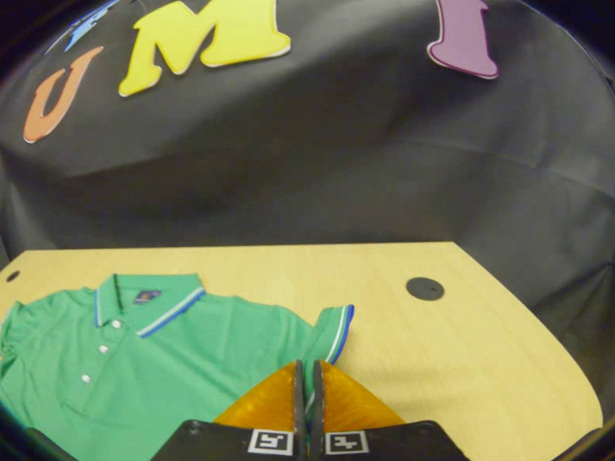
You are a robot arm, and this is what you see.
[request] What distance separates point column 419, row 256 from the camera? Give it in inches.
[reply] It's roughly 15.5 in from the lens.
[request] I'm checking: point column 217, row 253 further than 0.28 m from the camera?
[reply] yes
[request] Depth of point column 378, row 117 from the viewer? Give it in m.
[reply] That's 0.347 m.
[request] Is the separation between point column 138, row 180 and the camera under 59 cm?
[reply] yes
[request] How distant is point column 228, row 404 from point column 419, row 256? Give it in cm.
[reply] I get 37.0 cm.
